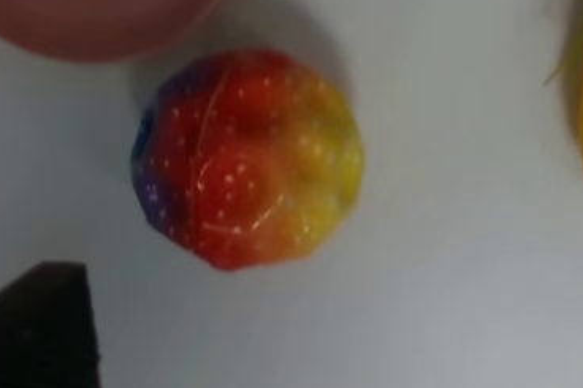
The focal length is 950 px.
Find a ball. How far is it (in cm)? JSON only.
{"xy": [246, 157], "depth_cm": 25.4}
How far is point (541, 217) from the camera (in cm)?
29.2
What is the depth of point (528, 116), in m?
0.289
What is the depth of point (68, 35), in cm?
29.2
